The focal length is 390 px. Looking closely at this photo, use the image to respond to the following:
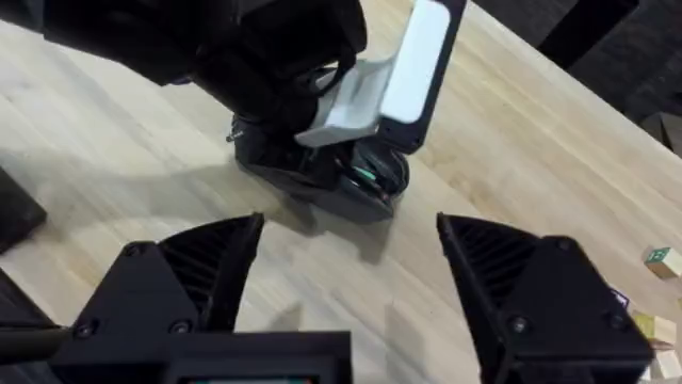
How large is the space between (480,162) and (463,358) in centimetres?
27.5

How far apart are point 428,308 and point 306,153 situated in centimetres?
28.1

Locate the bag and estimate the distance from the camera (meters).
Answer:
(357, 192), 0.470 meters

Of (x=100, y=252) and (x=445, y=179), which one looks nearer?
(x=100, y=252)

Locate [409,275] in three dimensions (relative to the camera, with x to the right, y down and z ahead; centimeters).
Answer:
(8.4, 11.7, 51.0)

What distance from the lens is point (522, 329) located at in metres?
0.107

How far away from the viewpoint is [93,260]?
0.461m

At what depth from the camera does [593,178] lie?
60.2cm

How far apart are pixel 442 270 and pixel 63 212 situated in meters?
0.482

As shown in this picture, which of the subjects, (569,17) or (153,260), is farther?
(569,17)

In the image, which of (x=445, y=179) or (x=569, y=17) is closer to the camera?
(x=445, y=179)

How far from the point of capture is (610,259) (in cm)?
56.0

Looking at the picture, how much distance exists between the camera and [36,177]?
1.588 feet

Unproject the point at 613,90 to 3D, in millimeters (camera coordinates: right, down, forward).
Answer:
(1376, -495, 2001)

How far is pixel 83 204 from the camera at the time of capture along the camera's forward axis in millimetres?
481

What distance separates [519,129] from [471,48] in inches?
6.34

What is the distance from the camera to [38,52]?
53.9cm

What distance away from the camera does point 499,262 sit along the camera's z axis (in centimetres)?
13.7
